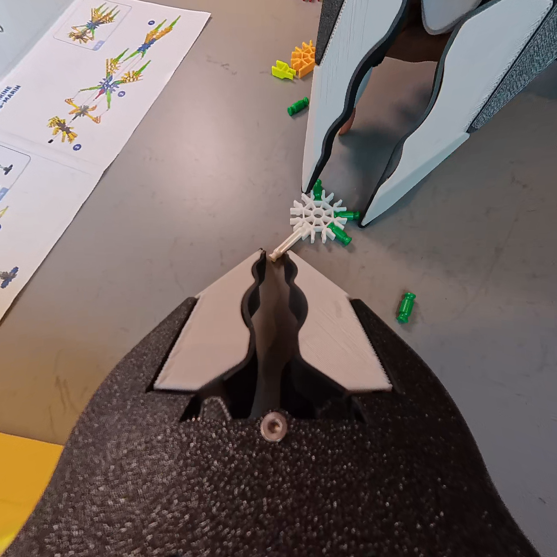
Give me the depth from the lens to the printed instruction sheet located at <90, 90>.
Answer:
The depth is 20.7 cm.
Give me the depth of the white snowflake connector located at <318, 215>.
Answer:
The depth is 16.0 cm.
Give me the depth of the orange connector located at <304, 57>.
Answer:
The depth is 19.7 cm.
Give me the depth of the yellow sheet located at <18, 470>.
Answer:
The depth is 12.6 cm.
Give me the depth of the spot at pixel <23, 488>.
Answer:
The depth is 12.3 cm.
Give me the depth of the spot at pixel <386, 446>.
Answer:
The depth is 4.9 cm.
